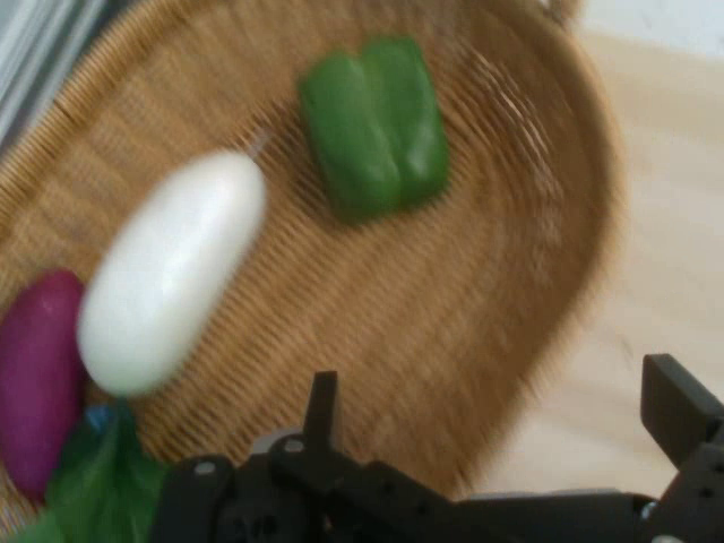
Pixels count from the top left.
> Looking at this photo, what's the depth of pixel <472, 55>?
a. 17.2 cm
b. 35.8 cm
b
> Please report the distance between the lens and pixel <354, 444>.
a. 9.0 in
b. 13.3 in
b
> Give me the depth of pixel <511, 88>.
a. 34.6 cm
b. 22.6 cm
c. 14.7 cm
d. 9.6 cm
a
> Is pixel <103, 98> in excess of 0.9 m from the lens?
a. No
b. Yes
a
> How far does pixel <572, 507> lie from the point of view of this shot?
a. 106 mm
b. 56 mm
a
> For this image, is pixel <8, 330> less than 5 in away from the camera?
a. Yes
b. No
b
